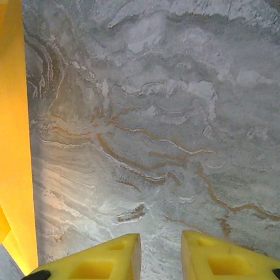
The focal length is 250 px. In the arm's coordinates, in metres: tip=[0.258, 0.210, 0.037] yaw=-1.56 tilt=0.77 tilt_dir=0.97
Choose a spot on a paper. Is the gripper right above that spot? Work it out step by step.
Paper: pixel (4, 126)
Where the gripper would land: (191, 228)
Offset right in the picture ≈ -0.110 m
Offset up in the picture ≈ 0.051 m
Picture right, in the arm's axes = (cos(yaw), sin(yaw)) = (cos(-1.56), sin(-1.56)) = (0.011, -1.000)
Picture up, in the arm's axes = (-sin(yaw), cos(yaw)) = (1.000, 0.011)
Move = offset right * picture right + offset up * picture up = -0.110 * (0.011, -1.000) + 0.051 * (1.000, 0.011) = (0.050, 0.111) m
New position = tip + move = (0.258, 0.210) + (0.050, 0.111) = (0.308, 0.321) m
Distance to move = sqrt(0.050^2 + 0.111^2) = 0.122 m
Lined up (within 0.02 m)? 0.122 >= 0.02, so no
